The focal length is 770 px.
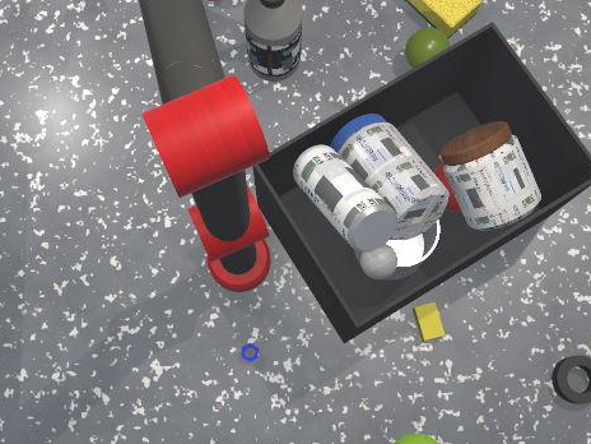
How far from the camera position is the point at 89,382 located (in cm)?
89.9

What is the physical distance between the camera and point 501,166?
0.807 metres

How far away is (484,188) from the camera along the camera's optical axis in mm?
814

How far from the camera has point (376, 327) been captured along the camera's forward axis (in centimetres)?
92.0

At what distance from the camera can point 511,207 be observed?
0.817 metres

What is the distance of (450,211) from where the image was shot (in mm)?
926

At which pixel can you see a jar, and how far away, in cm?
[491,176], 80.9 cm

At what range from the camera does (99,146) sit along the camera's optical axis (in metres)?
0.971

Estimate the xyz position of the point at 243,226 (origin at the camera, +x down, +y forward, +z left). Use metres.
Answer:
(0.004, 0.695, 0.047)

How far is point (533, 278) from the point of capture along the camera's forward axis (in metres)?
0.937

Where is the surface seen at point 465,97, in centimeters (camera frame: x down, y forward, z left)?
(-15.7, 98.1, -21.5)
